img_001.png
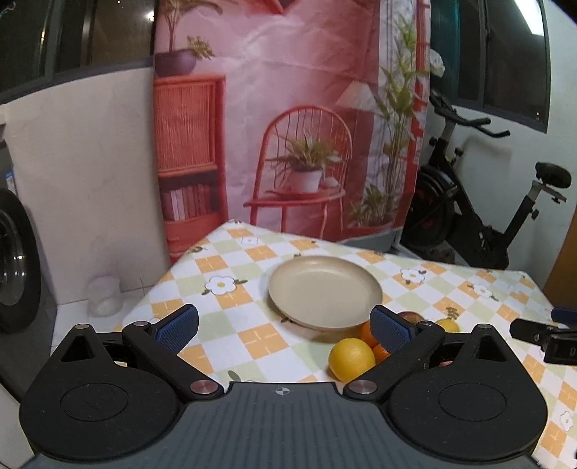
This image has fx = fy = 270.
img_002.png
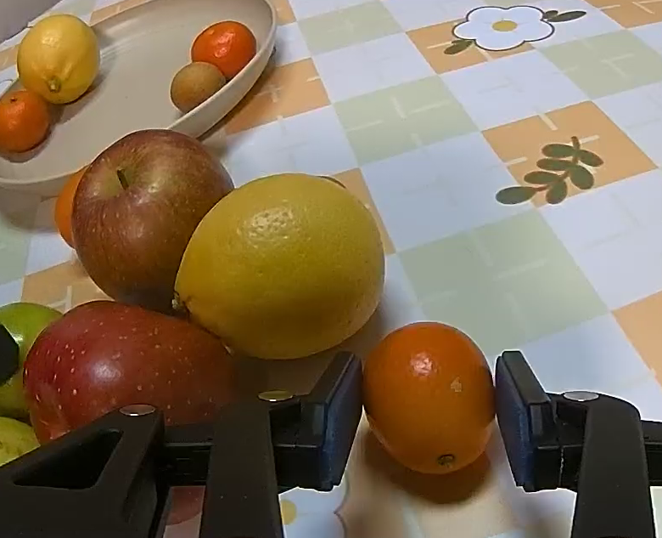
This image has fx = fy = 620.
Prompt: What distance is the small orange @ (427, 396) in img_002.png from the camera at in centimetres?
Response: The distance from the camera to the small orange @ (427, 396) in img_002.png is 13.4 cm.

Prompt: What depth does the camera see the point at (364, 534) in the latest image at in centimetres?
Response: The distance from the camera to the point at (364, 534) in the latest image is 16.5 cm.

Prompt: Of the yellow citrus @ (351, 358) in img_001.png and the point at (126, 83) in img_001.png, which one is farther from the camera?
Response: Seen from the camera, of the point at (126, 83) in img_001.png and the yellow citrus @ (351, 358) in img_001.png the further one is the point at (126, 83) in img_001.png.

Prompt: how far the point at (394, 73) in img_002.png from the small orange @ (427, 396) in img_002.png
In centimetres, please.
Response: The small orange @ (427, 396) in img_002.png lies at a distance from the point at (394, 73) in img_002.png of about 22.5 cm.

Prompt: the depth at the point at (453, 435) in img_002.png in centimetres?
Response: The point at (453, 435) in img_002.png is at a depth of 13.4 cm.

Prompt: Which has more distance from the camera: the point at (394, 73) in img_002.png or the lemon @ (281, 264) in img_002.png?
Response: Of the pair the lemon @ (281, 264) in img_002.png and the point at (394, 73) in img_002.png, the one farther out is the point at (394, 73) in img_002.png.

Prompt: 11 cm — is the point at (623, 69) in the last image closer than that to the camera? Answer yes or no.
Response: No.

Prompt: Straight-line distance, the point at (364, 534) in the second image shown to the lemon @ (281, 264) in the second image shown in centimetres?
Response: Measured point to point, the point at (364, 534) in the second image shown and the lemon @ (281, 264) in the second image shown are 7.9 cm apart.

